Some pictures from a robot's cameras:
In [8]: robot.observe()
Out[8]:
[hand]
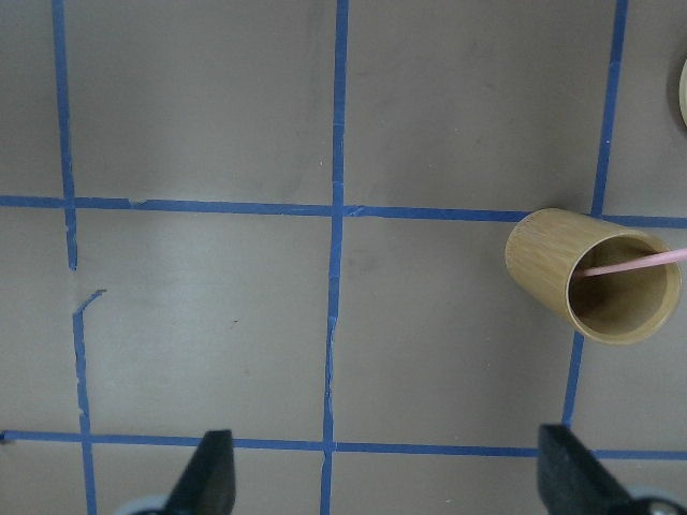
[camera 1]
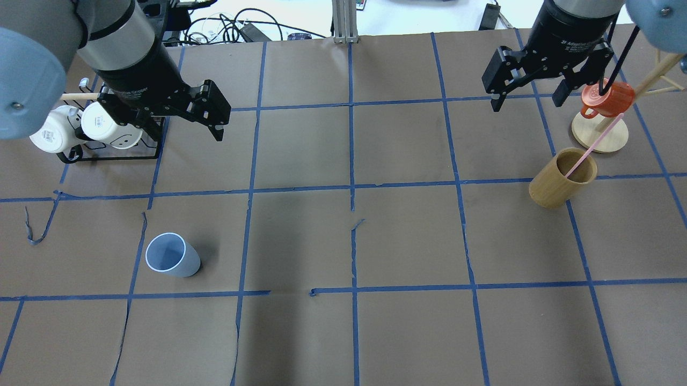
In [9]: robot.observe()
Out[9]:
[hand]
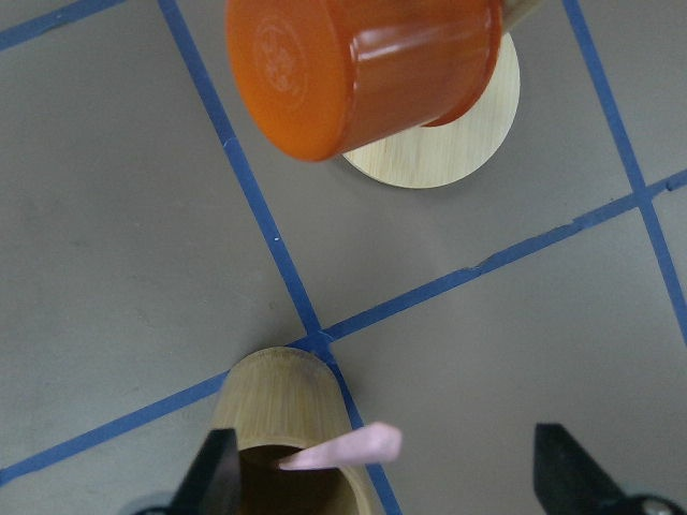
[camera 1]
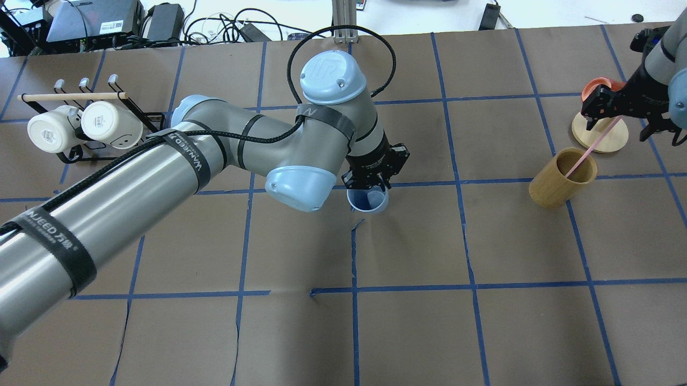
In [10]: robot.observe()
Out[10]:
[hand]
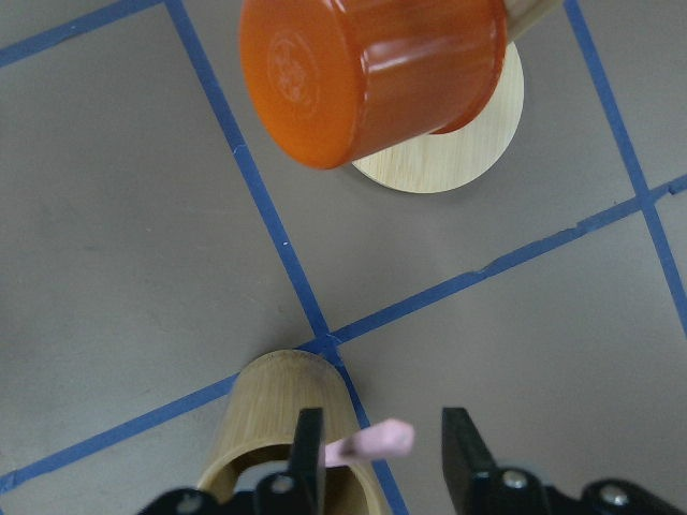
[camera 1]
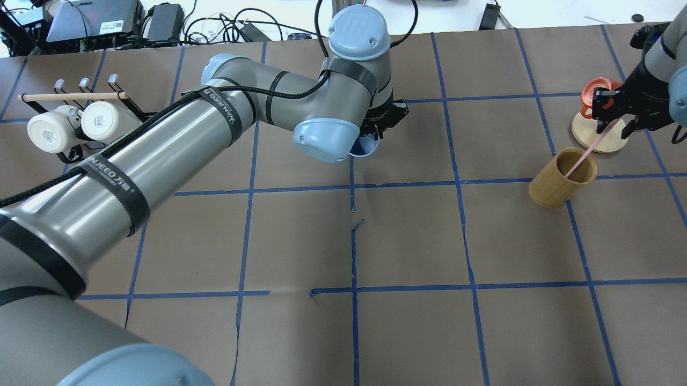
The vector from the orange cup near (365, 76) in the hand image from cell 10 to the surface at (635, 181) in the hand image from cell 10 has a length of 27 cm.
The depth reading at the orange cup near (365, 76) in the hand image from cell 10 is 15 cm.
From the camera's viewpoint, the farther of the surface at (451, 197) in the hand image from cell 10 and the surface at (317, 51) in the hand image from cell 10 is the surface at (451, 197) in the hand image from cell 10.
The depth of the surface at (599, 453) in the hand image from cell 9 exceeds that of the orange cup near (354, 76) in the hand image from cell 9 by 21 cm.
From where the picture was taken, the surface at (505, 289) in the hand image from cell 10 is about 34 cm away.
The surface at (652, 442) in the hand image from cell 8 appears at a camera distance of 50 cm.
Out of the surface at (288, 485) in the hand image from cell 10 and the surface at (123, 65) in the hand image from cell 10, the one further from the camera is the surface at (123, 65) in the hand image from cell 10.
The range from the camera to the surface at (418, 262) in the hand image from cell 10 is 33 cm.
